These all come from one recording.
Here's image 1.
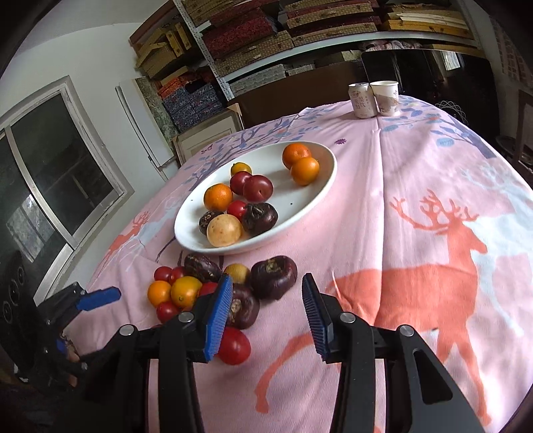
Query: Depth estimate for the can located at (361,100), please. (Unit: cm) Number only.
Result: 39.1
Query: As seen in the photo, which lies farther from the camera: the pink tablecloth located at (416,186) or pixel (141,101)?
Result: pixel (141,101)
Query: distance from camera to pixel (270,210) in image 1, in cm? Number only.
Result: 23.1
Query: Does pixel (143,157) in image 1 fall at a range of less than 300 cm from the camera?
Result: yep
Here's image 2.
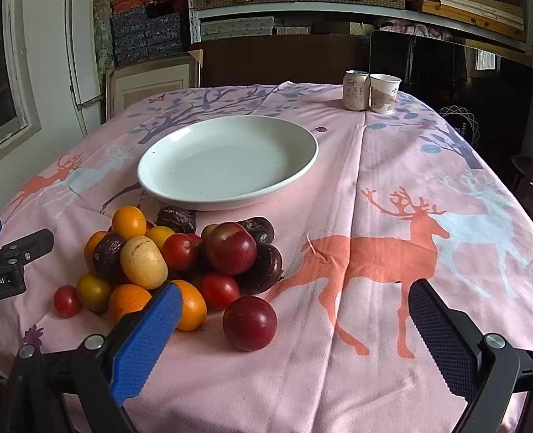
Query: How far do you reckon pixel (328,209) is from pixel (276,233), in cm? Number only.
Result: 6.9
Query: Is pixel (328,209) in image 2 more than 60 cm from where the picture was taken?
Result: nope
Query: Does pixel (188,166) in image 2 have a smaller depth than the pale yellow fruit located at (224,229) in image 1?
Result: nope
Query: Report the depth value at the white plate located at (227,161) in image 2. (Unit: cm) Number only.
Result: 41.5
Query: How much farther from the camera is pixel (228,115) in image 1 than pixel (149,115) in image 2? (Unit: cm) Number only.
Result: 58.0
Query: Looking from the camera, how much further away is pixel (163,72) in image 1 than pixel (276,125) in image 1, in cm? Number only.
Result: 55.8
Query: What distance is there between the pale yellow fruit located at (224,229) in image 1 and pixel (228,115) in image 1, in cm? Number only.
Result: 130.0
